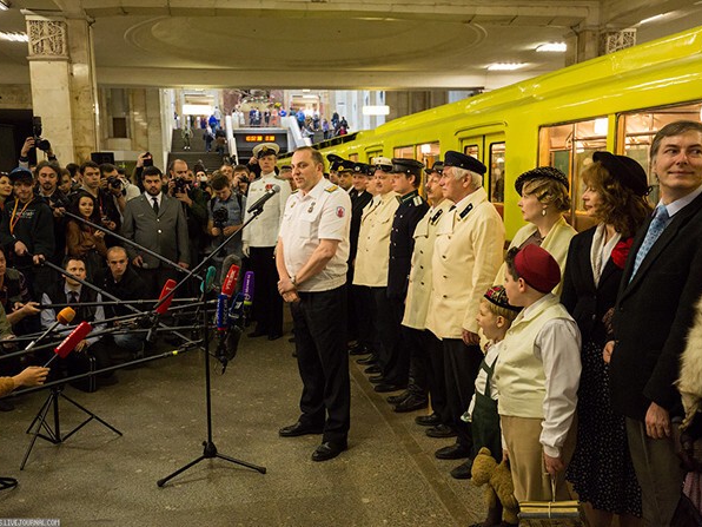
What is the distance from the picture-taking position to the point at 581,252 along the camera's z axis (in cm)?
267

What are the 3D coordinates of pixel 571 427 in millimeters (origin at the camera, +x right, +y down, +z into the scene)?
(932, 692, 2511)

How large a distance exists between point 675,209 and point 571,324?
57 centimetres

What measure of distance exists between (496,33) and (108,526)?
1230 cm

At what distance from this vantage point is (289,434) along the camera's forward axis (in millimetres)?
4113

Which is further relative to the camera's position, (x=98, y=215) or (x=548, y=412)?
(x=98, y=215)

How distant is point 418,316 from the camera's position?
4.23 m

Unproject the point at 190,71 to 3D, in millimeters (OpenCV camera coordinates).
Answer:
(-4537, -5415, 16553)

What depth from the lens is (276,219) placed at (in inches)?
256

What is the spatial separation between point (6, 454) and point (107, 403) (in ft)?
3.15

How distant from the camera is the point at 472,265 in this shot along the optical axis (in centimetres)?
363

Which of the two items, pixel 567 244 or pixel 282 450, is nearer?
pixel 567 244

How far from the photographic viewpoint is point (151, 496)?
3.33 metres

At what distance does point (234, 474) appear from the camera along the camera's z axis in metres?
3.58

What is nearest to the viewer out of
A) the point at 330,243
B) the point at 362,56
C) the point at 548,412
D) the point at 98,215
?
the point at 548,412

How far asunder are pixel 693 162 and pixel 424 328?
2.44 metres

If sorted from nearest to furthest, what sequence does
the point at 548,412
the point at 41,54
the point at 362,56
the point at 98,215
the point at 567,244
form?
the point at 548,412, the point at 567,244, the point at 98,215, the point at 41,54, the point at 362,56

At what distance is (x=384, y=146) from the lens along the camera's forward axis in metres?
8.67

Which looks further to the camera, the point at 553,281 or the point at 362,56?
the point at 362,56

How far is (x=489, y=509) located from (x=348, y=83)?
15.9 meters

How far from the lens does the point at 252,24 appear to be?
12.0 metres

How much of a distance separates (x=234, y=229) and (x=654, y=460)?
5387 millimetres

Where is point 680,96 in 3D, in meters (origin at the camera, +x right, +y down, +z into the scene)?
(1.73, -0.88, 3.14)
